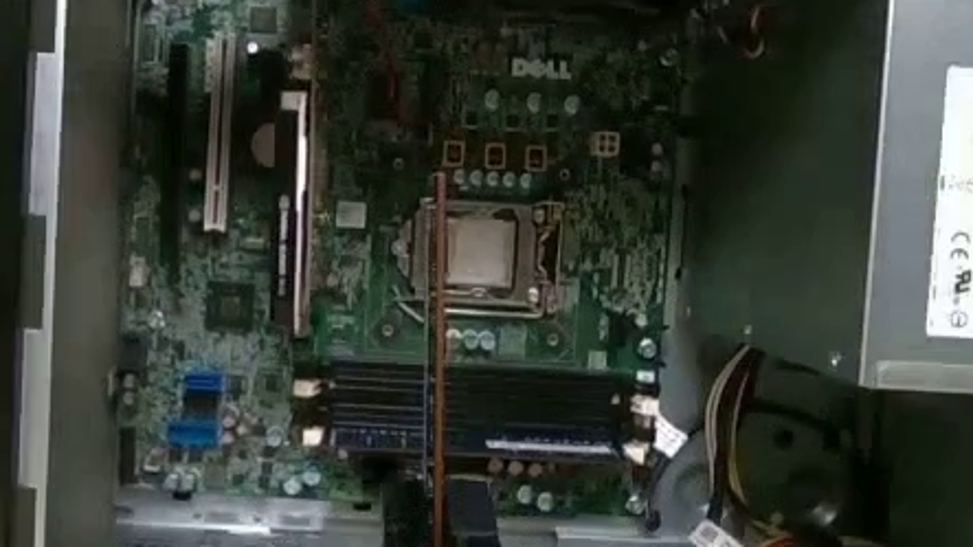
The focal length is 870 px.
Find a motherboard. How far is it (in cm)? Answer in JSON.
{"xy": [282, 165], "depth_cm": 32.5}
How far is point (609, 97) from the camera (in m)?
0.391
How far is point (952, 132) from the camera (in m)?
0.249
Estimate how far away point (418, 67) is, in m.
0.390
